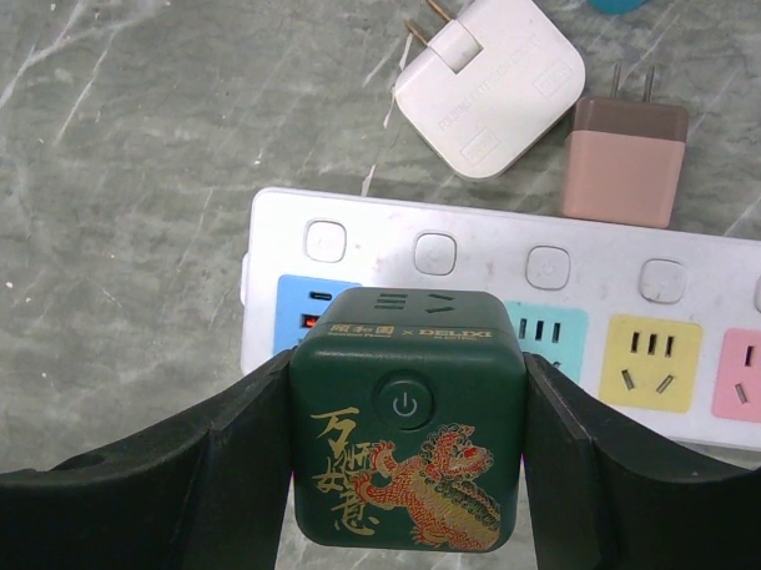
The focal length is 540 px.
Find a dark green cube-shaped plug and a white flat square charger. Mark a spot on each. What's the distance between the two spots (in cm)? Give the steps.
Dark green cube-shaped plug: at (408, 437), depth ≈ 12.4 cm
White flat square charger: at (490, 82), depth ≈ 20.9 cm
Difference in the image plane ≈ 11.8 cm
Depth difference = 20.9 − 12.4 = 8.5 cm
Straight-line distance = √(difference in the image plane² + depth difference²) = √(11.8² + 8.5²) = 14.5 cm
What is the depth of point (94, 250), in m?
0.244
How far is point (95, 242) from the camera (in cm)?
24.4
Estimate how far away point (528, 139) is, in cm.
21.0
